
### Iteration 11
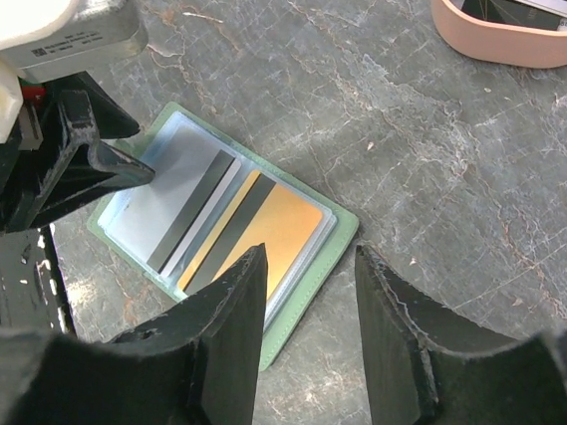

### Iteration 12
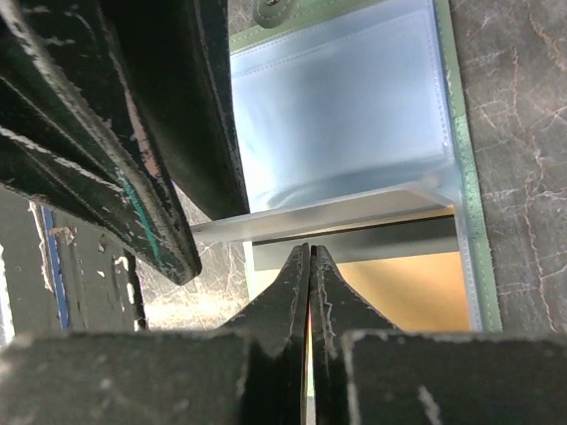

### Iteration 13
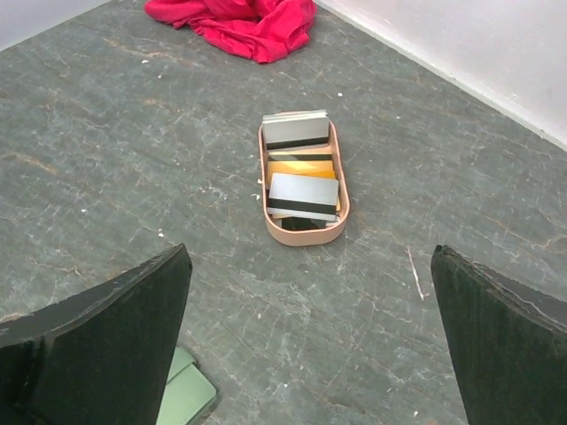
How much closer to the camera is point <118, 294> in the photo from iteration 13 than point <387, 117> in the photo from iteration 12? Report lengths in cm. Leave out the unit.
5.3
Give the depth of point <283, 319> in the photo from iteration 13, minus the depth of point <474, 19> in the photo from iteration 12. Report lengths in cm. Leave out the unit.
33.7
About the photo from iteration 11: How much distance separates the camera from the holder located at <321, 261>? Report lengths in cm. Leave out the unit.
24.4
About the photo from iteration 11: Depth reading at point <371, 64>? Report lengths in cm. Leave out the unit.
26.4
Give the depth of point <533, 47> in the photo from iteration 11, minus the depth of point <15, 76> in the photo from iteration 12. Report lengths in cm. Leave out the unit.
10.1
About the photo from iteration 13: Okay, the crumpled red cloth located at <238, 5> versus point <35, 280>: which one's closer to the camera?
point <35, 280>
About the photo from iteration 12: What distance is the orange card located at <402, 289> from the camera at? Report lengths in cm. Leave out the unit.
15.2
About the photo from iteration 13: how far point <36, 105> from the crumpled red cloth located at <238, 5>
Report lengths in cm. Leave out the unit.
34.7
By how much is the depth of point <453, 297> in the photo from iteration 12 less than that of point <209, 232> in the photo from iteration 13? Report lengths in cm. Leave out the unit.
40.0
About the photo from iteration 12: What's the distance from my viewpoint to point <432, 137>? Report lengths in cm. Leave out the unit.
14.6
